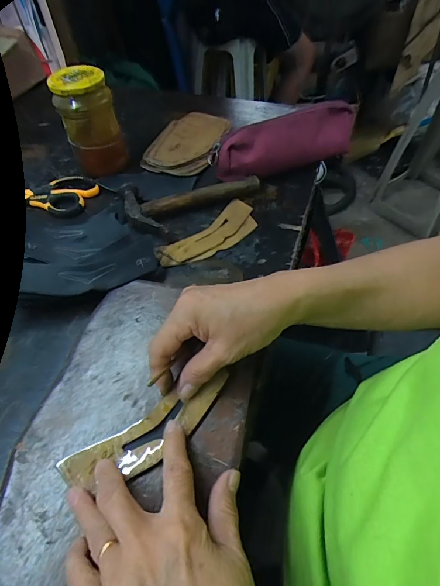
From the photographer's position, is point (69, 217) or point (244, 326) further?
point (69, 217)

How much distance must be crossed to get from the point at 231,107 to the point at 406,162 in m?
1.38

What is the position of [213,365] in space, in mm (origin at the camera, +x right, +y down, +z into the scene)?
(-5, 56, 269)

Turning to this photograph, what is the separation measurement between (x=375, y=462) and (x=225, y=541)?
0.10m

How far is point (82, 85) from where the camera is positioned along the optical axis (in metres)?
0.45

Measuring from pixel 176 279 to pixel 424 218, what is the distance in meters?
1.38

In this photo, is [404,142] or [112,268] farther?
[404,142]

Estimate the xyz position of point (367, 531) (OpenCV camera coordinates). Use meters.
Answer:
(0.088, 0.142, 0.208)

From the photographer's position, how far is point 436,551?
0.542 ft

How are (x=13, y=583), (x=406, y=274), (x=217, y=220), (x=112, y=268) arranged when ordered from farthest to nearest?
(x=217, y=220) → (x=112, y=268) → (x=406, y=274) → (x=13, y=583)

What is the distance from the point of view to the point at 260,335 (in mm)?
257

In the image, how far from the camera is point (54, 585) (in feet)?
0.73

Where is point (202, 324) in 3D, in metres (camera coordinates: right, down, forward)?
(-0.013, 0.023, 0.261)

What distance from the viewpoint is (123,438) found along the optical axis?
0.906 ft

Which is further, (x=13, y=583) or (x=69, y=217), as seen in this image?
(x=69, y=217)

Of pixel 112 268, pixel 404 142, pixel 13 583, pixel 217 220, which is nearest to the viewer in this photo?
pixel 13 583

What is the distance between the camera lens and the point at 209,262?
421 mm

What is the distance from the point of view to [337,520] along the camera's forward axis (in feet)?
0.78

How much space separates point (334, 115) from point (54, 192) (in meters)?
0.42

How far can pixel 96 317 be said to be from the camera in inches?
13.98

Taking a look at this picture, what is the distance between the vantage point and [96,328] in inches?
13.64

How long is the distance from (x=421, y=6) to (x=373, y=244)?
3.041 ft

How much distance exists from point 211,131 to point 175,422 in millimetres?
499
